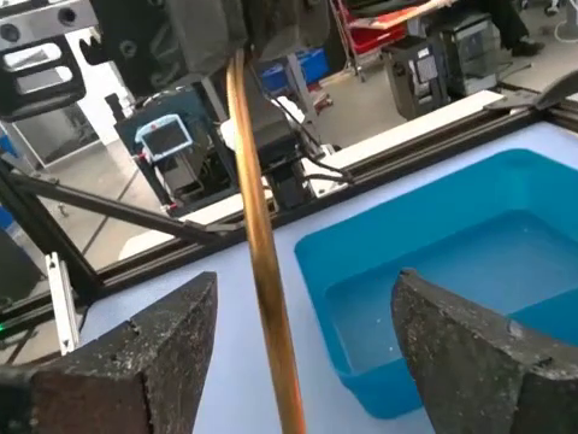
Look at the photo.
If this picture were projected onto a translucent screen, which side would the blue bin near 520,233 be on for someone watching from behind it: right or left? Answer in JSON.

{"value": "left"}

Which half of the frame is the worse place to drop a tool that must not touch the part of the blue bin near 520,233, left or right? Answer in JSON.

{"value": "right"}

